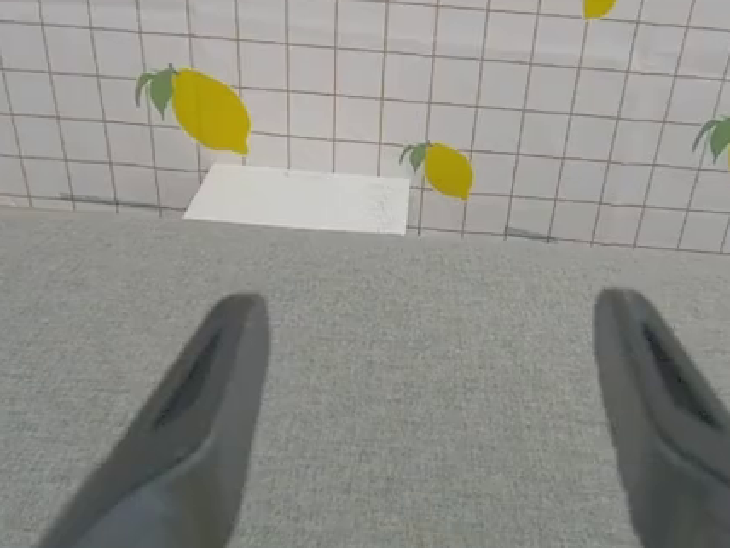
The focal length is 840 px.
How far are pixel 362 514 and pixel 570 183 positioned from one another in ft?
2.33

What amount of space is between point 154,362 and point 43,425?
0.04 m

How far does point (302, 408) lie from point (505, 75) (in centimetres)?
62.8

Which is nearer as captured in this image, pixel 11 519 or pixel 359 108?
pixel 11 519

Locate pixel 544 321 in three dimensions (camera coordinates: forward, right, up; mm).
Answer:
(333, 72, -19)

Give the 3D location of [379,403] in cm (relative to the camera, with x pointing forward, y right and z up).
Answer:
(28.5, 0.5, -4.4)

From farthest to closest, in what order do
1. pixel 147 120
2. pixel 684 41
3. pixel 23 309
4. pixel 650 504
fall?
pixel 147 120 > pixel 684 41 > pixel 23 309 > pixel 650 504

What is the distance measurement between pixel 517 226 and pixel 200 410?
2.823 feet

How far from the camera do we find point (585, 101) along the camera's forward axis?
844 millimetres

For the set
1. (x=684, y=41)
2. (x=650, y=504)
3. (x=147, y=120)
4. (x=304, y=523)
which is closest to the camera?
(x=650, y=504)

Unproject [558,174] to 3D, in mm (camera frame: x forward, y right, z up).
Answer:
(892, 209, 109)

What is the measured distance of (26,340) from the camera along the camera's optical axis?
315 millimetres

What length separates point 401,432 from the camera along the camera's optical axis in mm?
273

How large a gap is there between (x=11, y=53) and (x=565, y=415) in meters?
0.78

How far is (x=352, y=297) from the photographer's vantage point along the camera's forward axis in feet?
1.13

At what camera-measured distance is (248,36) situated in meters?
0.83

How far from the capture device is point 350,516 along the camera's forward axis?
0.797 feet

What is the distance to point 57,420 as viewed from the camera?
27.6 cm

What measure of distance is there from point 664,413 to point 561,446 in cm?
18.6

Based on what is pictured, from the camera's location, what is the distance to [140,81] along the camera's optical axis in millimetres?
868

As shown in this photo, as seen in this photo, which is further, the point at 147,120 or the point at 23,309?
the point at 147,120

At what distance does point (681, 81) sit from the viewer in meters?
0.82
